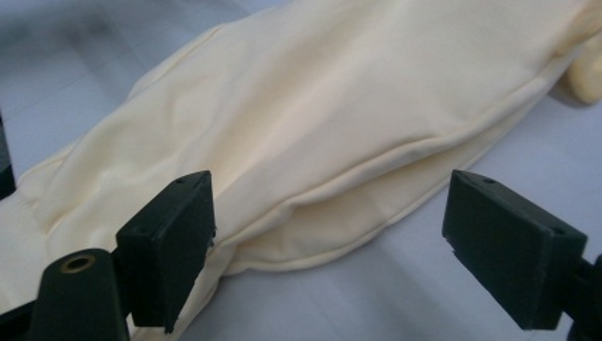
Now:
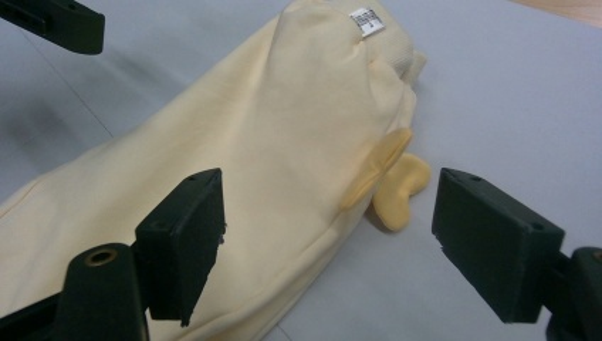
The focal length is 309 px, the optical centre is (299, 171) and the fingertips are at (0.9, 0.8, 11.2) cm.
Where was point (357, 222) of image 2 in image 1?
[554, 84]
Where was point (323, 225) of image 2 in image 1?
[529, 73]
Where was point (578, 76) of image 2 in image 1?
out of view
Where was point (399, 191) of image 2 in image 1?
[594, 65]
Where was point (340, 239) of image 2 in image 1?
[541, 92]
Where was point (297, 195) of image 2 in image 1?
[492, 52]
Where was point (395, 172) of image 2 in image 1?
[595, 44]
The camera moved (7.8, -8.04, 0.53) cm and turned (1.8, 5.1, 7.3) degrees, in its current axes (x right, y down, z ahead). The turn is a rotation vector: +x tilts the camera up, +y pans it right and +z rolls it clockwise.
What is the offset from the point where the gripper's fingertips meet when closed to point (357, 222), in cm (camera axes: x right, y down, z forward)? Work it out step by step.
Same point in image 1: (554, 84)
Lens distortion: small
Without the rotation = (554, 84) rotated by (-1.8, -5.1, -7.3) degrees = (498, 72)
Disparity in y = 72 - 222 = -150 px
Pixels from centre = 72 - 171 = -99 px
Depth = (focal length · move down - pixels from centre · move ahead) / disparity = (309 · (-8.04) - (-99) · 0.53) / (-150) = (-2484.36 - (-52.47)) / (-150) = -2431.89 / (-150) = 16.2 cm
Right of the camera = (x - centre x) · depth / focal length = (357 - 299) · 16.2 / 309 = 3.0 cm
Down from the camera = (y - centre y) · depth / focal length = (222 - 171) · 16.2 / 309 = 2.7 cm
Offset = (right, down, depth) - fingertips = (3.0, 2.7, 16.2) - (0.9, 0.8, 11.2) = (2.1, 1.9, 5.0) cm
Between the fingers? no
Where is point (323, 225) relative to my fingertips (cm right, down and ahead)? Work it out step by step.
Same point in image 1: (529, 73)
Lens distortion: small
Without the rotation = (529, 73) rotated by (-1.8, -5.1, -7.3) degrees = (474, 64)
Disparity in y = 64 - 225 = -161 px
Pixels from centre = 64 - 171 = -107 px
Depth = (focal length · move down - pixels from centre · move ahead) / disparity = (309 · (-8.04) - (-107) · 0.53) / (-161) = (-2484.36 - (-56.71)) / (-161) = -2427.65 / (-161) = 15.1 cm
Right of the camera = (x - centre x) · depth / focal length = (323 - 299) · 15.1 / 309 = 1.2 cm
Down from the camera = (y - centre y) · depth / focal length = (225 - 171) · 15.1 / 309 = 2.6 cm
Offset = (right, down, depth) - fingertips = (1.2, 2.6, 15.1) - (0.9, 0.8, 11.2) = (0.3, 1.8, 3.9) cm
Between the fingers? no
